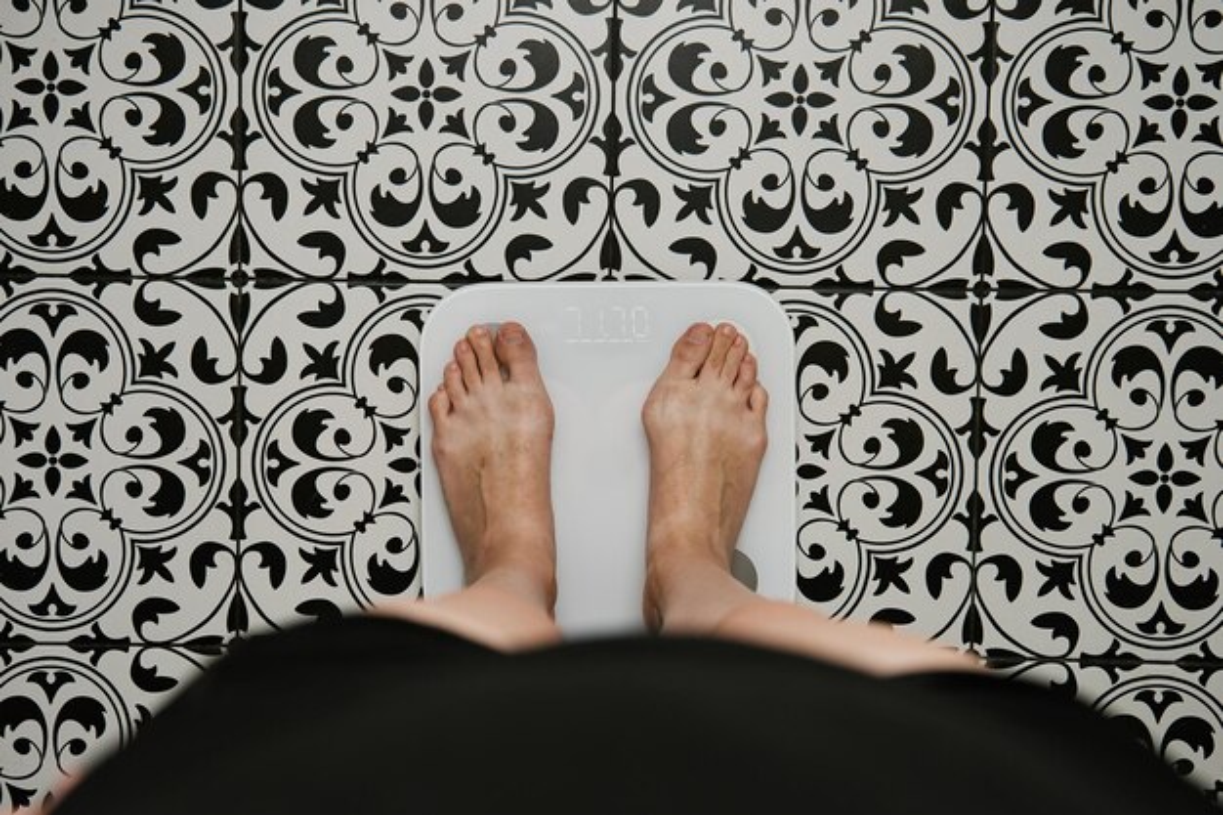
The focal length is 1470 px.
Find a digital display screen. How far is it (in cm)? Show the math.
Position in the image: (608, 323)
Edge pixels: (565, 325), (649, 323)
Span in the image = sqrt((649 - 565)**2 + (325 - 323)**2) = 84 px
Physical span ~ 6.3 cm
Depth = focal length * physical span / span in the image = 1470 * 6.3 / 84 = 110.2 cm
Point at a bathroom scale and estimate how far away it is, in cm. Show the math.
Position in the image: (612, 432)
Edge pixels: (565, 284), (643, 628)
Span in the image = sqrt((643 - 565)**2 + (628 - 284)**2) = 353 px
Physical span ~ 26.6 cm
Depth = focal length * physical span / span in the image = 1470 * 26.6 / 353 = 110.8 cm
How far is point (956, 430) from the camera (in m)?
1.103
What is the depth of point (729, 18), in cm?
108.9
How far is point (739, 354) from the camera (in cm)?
110.7
